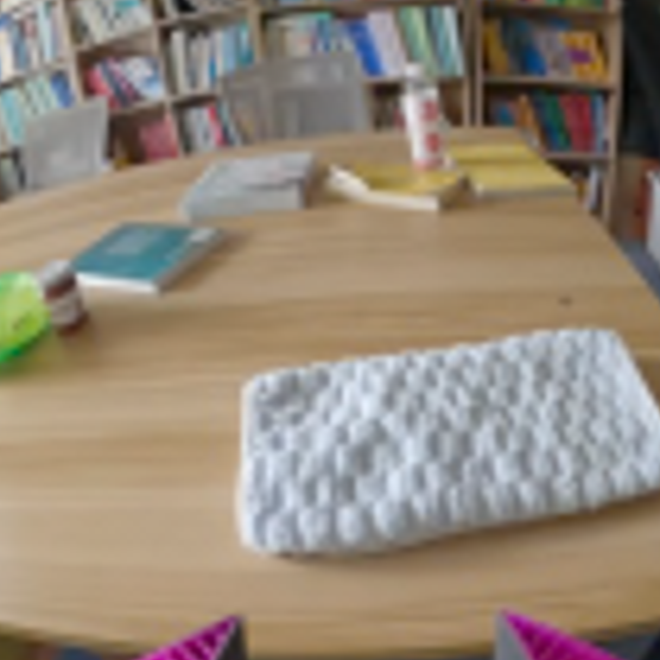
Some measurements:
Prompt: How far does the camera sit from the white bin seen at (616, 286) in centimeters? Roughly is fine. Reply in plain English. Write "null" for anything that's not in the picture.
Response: null

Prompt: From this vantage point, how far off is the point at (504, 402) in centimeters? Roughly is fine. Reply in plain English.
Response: The depth is 43 centimetres.

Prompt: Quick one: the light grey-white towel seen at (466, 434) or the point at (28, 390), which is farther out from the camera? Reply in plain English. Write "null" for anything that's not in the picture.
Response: Probably the point at (28, 390).

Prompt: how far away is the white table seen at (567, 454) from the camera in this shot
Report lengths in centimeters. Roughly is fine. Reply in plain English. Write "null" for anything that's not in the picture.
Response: null

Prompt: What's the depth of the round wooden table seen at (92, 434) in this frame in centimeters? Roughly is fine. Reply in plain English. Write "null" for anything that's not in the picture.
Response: The camera is 52 centimetres from the round wooden table seen at (92, 434).

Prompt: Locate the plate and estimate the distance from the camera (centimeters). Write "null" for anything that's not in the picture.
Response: null

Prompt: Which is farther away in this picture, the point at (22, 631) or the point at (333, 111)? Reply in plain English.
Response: Looks like the point at (333, 111).

